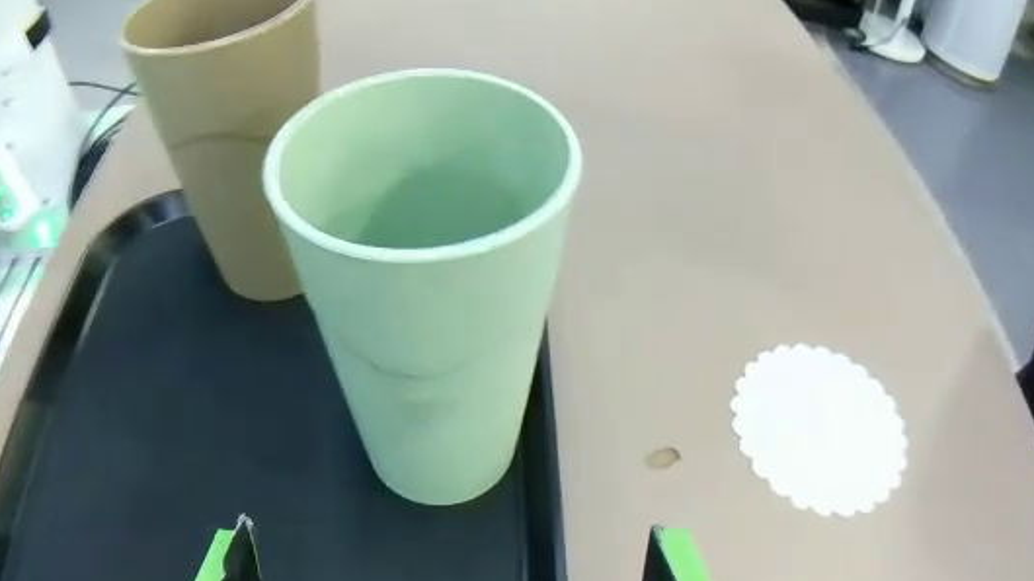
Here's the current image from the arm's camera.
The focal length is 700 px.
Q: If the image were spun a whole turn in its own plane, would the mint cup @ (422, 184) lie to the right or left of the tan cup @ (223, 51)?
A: right
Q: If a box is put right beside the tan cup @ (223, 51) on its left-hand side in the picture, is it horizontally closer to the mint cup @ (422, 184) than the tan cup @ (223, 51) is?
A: no
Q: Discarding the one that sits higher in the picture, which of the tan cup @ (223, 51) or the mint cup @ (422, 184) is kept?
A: the mint cup
